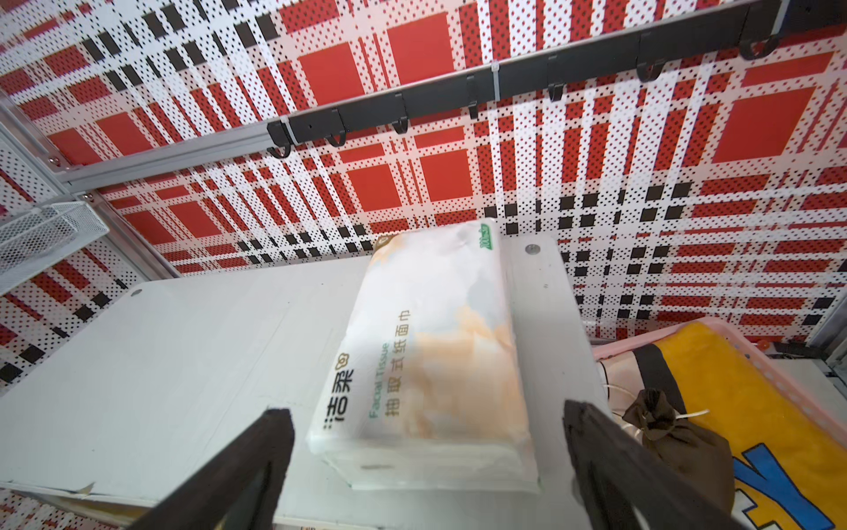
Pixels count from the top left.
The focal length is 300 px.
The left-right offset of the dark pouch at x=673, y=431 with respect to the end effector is 27 cm to the right.
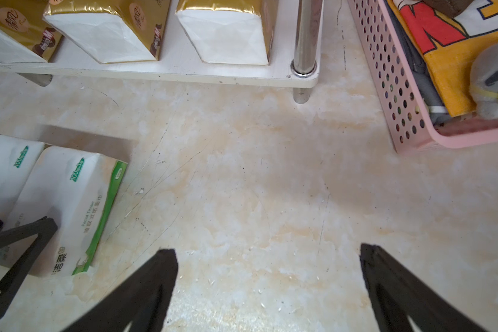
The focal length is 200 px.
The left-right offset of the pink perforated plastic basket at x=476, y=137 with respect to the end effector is 19 cm to the right.
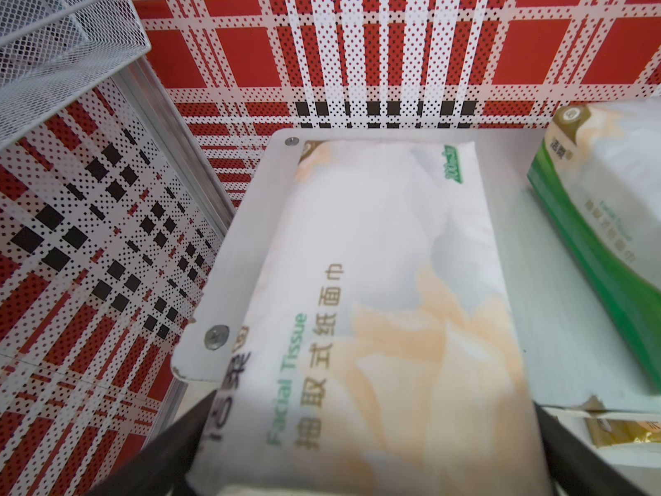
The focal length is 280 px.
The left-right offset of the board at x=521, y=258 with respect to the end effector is 9 cm to the right.
